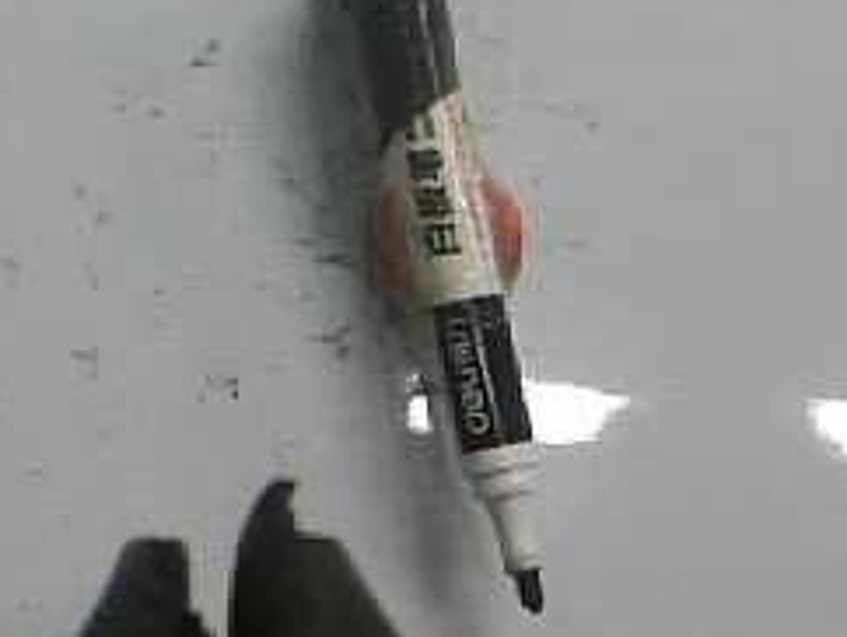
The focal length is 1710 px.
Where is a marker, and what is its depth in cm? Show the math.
Location: (453, 225)
Edges: (383, 264), (518, 242)
Apparent size = √((518 - 383)² + (264 - 242)²) = 137 px
Actual size ≈ 2.7 cm
Distance = focal length · actual size / apparent size = 1710 · 2.7 / 137 = 33.7 cm
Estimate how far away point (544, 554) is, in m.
0.340
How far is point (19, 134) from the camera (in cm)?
35.7
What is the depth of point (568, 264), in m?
0.348
